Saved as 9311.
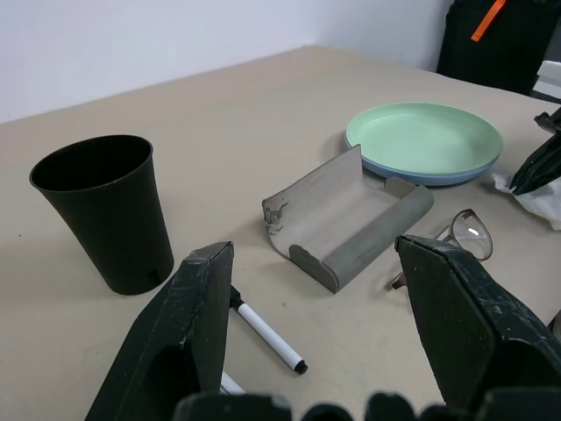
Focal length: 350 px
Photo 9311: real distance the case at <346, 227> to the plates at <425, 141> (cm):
20.6
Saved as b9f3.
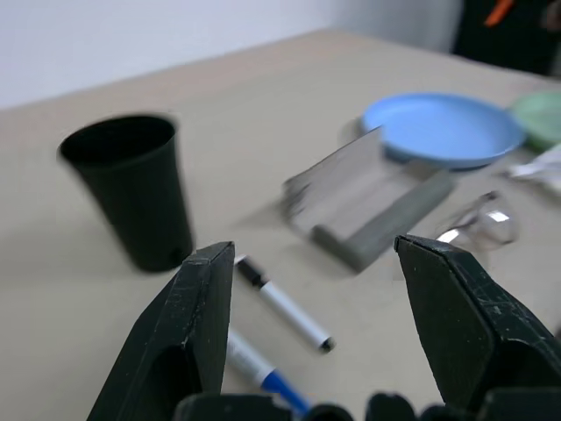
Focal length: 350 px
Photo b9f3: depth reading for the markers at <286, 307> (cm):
25.2
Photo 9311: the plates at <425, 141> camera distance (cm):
45.1
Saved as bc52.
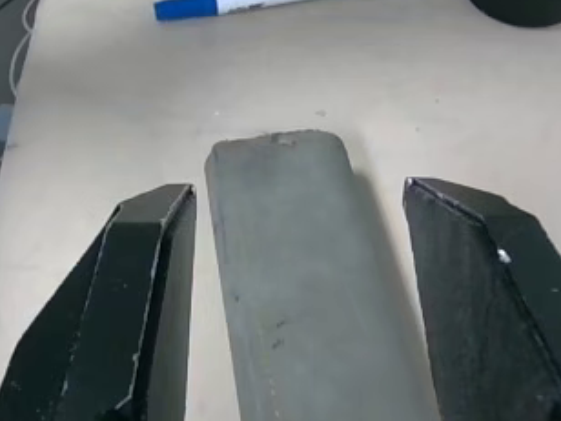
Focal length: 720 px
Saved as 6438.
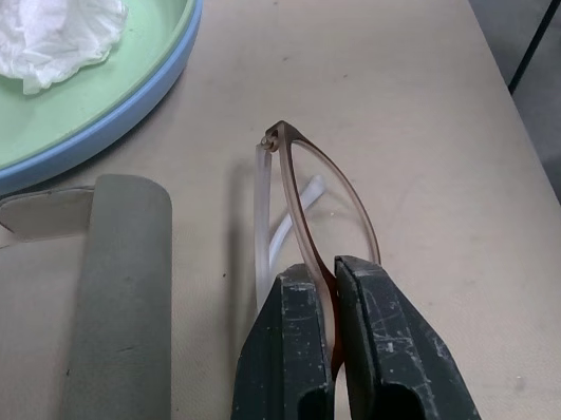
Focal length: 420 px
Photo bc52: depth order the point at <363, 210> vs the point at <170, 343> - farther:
point at <363, 210>
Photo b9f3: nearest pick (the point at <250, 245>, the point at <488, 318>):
point at <488, 318>
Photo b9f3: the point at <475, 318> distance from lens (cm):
6.7
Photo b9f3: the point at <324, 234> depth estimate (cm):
29.6
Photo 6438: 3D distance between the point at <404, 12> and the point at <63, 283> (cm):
18.1
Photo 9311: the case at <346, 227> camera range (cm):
32.9
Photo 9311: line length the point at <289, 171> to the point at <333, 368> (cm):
24.5
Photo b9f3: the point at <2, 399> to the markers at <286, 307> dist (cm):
18.6
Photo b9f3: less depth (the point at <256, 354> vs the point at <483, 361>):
point at <483, 361>
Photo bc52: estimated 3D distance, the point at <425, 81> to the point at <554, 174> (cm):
6.7
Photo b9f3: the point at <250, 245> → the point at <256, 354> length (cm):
10.0
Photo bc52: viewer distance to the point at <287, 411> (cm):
22.8
